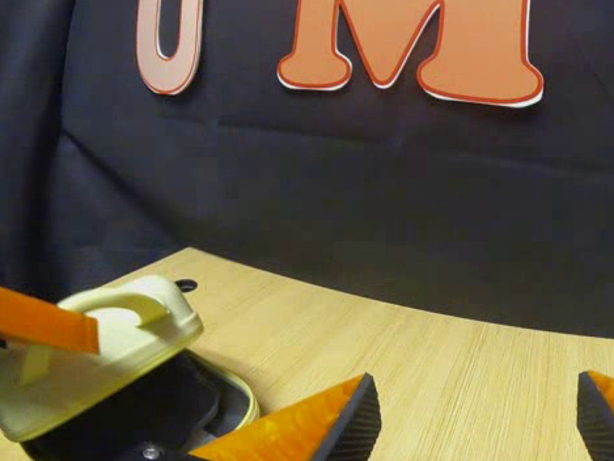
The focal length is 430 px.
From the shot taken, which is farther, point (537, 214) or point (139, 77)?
point (139, 77)

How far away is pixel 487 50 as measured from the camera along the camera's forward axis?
39.5 centimetres

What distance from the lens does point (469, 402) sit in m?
0.454

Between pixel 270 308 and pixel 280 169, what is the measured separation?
255mm

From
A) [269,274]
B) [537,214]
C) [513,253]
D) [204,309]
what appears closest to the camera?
[537,214]

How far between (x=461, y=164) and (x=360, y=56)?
0.656 ft

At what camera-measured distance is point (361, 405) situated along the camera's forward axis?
0.138 m

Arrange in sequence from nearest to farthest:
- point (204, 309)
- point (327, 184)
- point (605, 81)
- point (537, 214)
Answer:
point (605, 81)
point (537, 214)
point (327, 184)
point (204, 309)

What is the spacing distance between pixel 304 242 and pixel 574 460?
53.0 centimetres

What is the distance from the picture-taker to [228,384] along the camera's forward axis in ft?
1.545

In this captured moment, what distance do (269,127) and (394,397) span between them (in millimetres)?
454

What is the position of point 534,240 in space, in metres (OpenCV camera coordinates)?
(0.286, 0.017, 0.482)

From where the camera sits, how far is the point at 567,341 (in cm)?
52.3

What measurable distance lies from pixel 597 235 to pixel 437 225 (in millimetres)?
213

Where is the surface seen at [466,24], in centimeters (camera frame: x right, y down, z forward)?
(15.8, -26.1, 39.3)

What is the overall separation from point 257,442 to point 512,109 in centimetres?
44.9

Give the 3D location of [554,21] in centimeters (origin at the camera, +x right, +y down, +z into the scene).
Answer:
(24.1, -25.5, 33.9)

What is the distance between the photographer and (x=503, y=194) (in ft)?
1.554

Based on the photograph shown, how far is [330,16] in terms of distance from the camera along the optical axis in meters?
0.482

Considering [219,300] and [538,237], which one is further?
[219,300]

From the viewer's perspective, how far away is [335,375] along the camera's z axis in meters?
0.536

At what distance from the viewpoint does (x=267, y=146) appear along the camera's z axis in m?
0.638

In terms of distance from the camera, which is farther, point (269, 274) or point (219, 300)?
point (269, 274)
